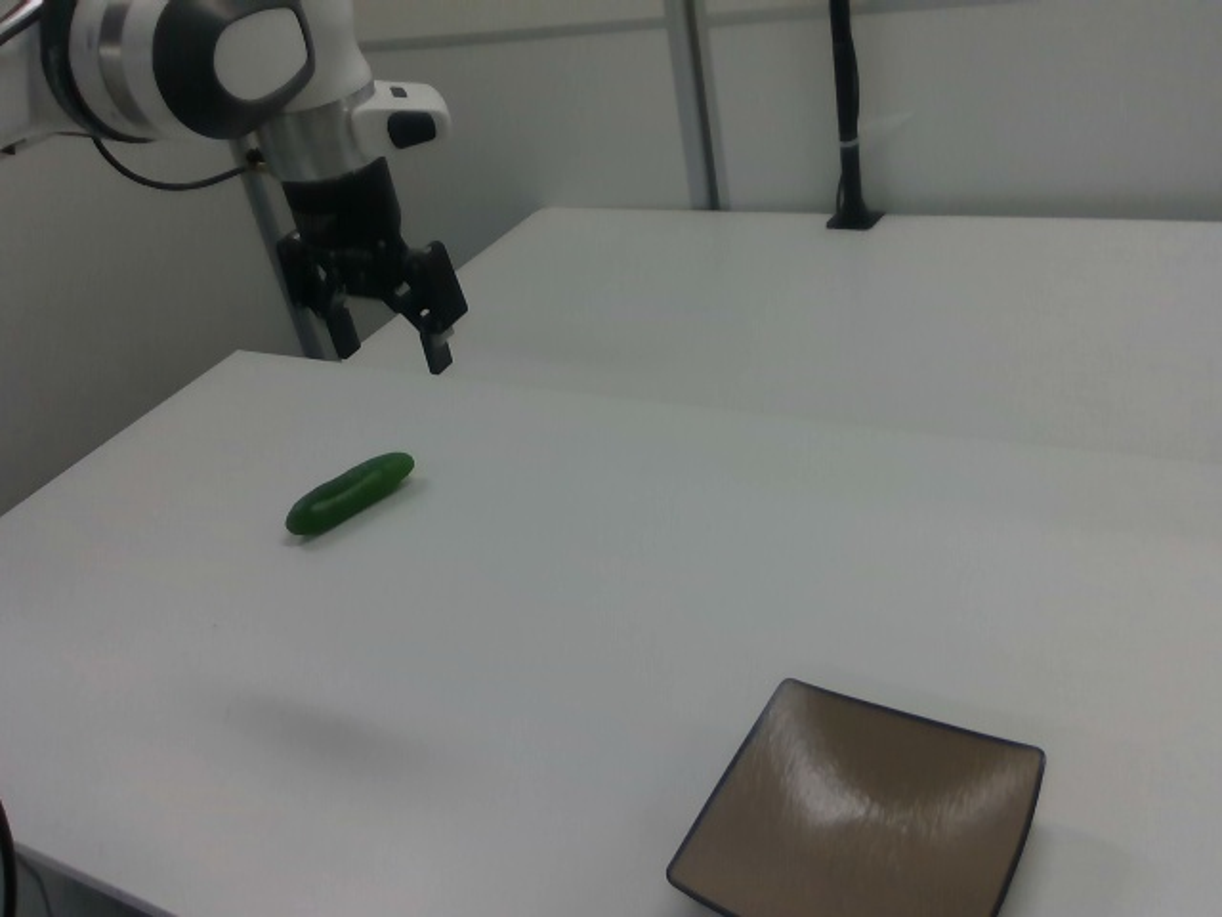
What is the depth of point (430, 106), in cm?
79.2
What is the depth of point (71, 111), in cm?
71.0
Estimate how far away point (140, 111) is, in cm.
67.8
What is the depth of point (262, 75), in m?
0.685
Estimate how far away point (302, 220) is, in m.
0.817
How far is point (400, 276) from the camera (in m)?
0.848
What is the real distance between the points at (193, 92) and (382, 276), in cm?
21.4
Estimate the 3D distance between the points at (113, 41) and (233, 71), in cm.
6.8
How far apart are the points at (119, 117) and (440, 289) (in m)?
0.238
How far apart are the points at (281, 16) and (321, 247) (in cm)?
17.5
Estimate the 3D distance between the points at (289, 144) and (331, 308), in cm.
15.8
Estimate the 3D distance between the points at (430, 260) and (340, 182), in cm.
8.2
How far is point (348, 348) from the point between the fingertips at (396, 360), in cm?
4.4
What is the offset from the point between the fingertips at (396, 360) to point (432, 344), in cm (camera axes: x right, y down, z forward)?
3.5, -0.8, -4.2
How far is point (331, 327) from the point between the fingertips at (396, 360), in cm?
5.6
